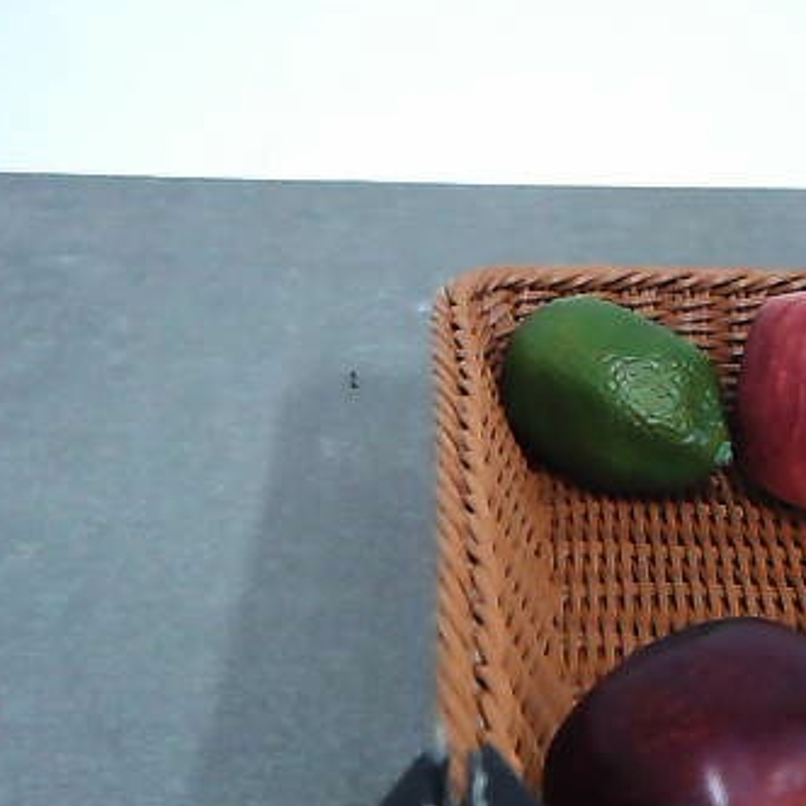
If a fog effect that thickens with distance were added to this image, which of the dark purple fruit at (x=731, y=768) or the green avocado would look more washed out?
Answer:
the green avocado
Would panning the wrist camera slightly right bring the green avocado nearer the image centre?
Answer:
yes
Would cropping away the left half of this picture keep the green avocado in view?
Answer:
yes
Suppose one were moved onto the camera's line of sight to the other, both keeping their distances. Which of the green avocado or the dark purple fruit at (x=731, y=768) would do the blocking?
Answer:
the dark purple fruit
